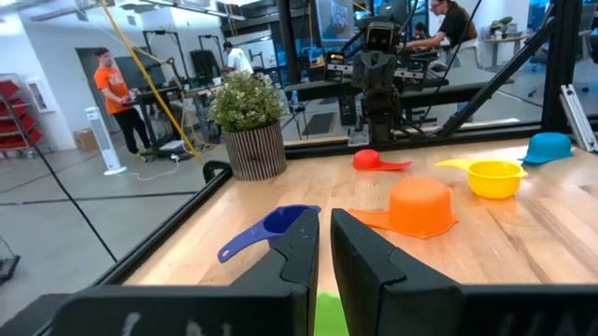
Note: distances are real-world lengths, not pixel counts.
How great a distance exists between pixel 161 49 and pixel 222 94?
16.642ft

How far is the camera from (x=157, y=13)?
492.3 cm

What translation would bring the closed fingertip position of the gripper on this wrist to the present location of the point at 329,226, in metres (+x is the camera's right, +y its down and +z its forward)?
(0.032, 0.065, 0.347)

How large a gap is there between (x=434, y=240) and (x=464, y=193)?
0.463ft

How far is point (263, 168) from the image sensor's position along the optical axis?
0.677m

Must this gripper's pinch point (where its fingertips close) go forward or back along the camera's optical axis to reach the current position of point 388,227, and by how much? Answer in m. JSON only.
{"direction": "forward", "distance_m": 0.317}

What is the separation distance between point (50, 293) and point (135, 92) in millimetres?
3147

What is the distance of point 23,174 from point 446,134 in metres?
6.224

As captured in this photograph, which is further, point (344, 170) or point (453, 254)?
point (344, 170)

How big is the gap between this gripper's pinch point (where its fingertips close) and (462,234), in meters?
0.345

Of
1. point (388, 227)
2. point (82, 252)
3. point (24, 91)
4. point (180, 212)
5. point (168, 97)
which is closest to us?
point (388, 227)

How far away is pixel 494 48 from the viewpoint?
4.730 meters

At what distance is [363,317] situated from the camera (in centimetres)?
7.6

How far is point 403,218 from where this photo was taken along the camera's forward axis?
1.322ft

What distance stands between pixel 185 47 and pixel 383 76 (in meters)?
5.332

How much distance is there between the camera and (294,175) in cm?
67.7

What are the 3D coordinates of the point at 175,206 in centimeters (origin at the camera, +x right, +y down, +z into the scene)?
(-115.0, 32.7, 274.9)

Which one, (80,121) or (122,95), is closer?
(122,95)

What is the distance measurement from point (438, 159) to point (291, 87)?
719mm

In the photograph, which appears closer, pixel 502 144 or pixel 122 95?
pixel 502 144

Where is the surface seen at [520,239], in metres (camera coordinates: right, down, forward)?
(0.264, 0.083, 0.361)

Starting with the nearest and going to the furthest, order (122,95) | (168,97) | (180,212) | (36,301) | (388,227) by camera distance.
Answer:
(388,227) < (180,212) < (36,301) < (122,95) < (168,97)

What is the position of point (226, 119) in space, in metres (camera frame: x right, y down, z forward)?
(-0.157, -0.107, 0.634)

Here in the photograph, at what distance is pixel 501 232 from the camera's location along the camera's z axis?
0.378 metres

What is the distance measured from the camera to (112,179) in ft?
12.630

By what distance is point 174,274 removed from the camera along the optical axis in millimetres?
404

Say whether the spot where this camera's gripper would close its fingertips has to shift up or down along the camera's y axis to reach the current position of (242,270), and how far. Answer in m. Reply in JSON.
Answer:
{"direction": "down", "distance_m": 0.110}
